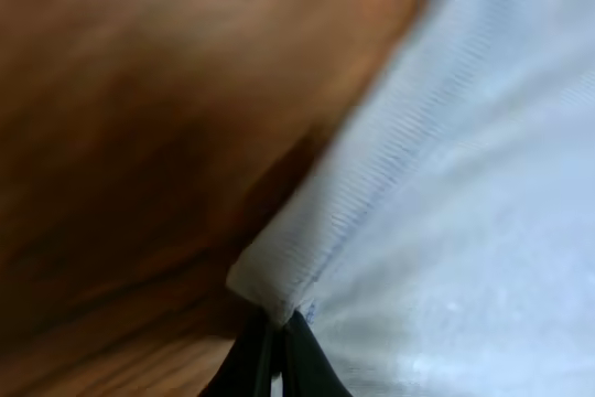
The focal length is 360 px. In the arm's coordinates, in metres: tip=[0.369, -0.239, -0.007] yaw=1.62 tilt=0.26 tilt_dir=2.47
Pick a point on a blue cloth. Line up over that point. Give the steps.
Blue cloth: at (477, 221)
Where the gripper would land: (275, 321)
Offset right in the image: about 0.057 m
Offset up in the image: about 0.026 m
Image right, in the arm's axes = (cos(yaw), sin(yaw)) = (cos(1.62), sin(1.62)) = (-0.049, 0.999)
Image up, in the arm's axes = (-sin(yaw), cos(yaw)) = (-0.999, -0.049)
Move = offset right * image right + offset up * image up = 0.057 * (-0.049, 0.999) + 0.026 * (-0.999, -0.049) = (-0.029, 0.056) m
Target = tip + move = (0.369, -0.239) + (-0.029, 0.056) = (0.340, -0.183) m
Length of the move = sqrt((-0.029)^2 + 0.056^2) = 0.063 m
Lined up before the move (within 0.02 m)? 0.063 >= 0.02, so no
